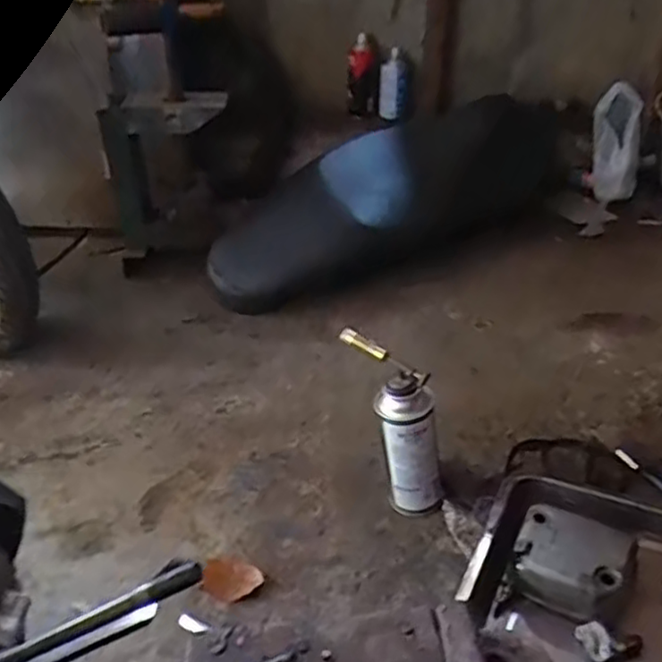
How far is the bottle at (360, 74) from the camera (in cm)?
164.6
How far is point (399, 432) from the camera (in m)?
0.805
